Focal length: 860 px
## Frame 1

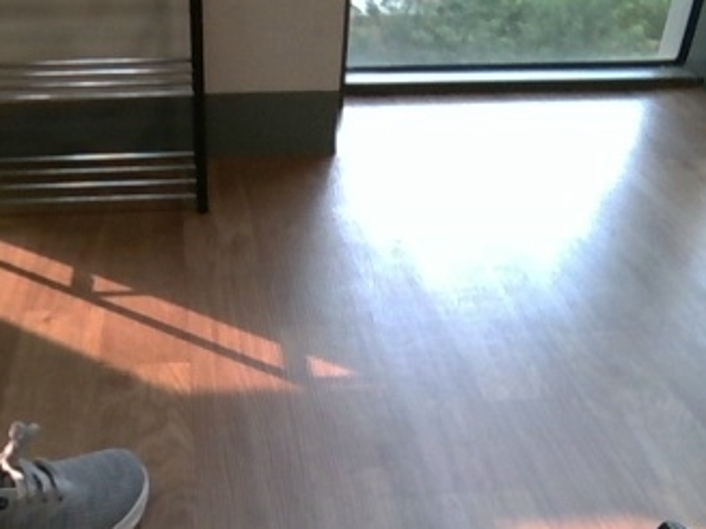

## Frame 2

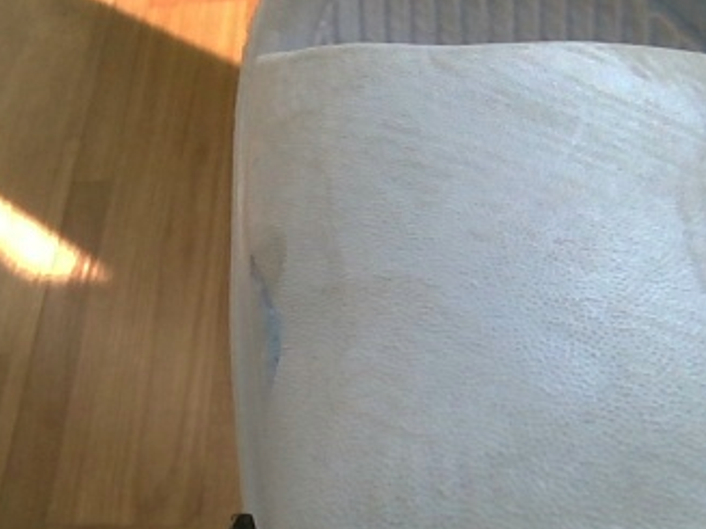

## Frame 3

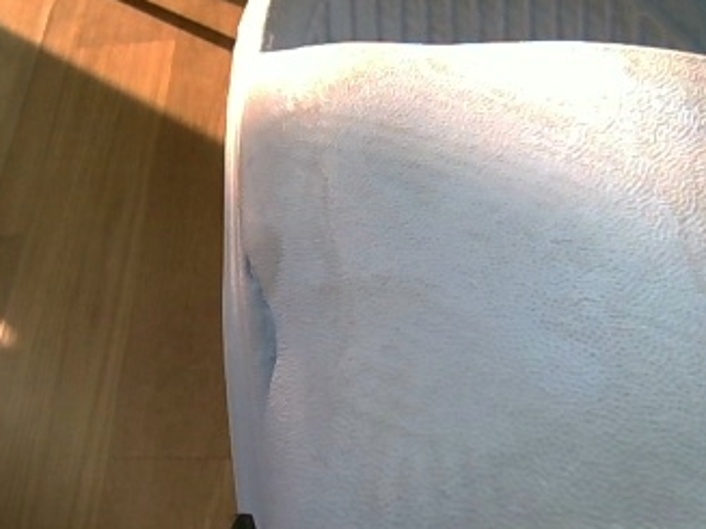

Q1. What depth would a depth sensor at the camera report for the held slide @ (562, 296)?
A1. The held slide @ (562, 296) sits 8.9 centimeters from the camera.

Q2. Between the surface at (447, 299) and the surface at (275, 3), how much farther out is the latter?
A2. Along the optical axis, the surface at (275, 3) is offset behind the surface at (447, 299) by 4.6 centimeters.

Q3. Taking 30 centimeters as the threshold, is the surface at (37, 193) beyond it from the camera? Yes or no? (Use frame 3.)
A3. yes

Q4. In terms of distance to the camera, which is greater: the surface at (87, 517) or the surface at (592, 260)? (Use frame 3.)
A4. Between the surface at (87, 517) and the surface at (592, 260), the one lying at greater depth is the surface at (87, 517).

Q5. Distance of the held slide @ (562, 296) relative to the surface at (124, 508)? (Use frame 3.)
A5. From the surface at (124, 508) to the held slide @ (562, 296) it is 50.3 centimeters.

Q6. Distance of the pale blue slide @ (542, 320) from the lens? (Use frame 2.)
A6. The range from the camera to the pale blue slide @ (542, 320) is 8.2 centimeters.

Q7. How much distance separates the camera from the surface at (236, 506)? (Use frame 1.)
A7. From where the picture was taken, the surface at (236, 506) is about 74.2 centimeters away.

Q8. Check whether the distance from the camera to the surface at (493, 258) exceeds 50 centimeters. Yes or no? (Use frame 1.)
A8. yes

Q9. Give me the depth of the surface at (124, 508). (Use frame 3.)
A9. The range from the camera to the surface at (124, 508) is 53.6 centimeters.

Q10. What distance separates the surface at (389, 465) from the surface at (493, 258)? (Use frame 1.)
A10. The actual distance between the surface at (389, 465) and the surface at (493, 258) is close to 46.3 centimeters.

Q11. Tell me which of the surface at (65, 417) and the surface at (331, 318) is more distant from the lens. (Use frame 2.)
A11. Of the surface at (65, 417) and the surface at (331, 318), the one sitting further away is the surface at (65, 417).

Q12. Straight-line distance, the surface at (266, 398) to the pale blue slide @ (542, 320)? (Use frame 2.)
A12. A string stretched from the surface at (266, 398) to the pale blue slide @ (542, 320) would measure 2.7 centimeters.

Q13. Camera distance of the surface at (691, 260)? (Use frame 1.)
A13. The depth of the surface at (691, 260) is 122.5 centimeters.

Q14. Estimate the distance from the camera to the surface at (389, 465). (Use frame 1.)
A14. Looking through the camera, the surface at (389, 465) is about 81.0 centimeters away.

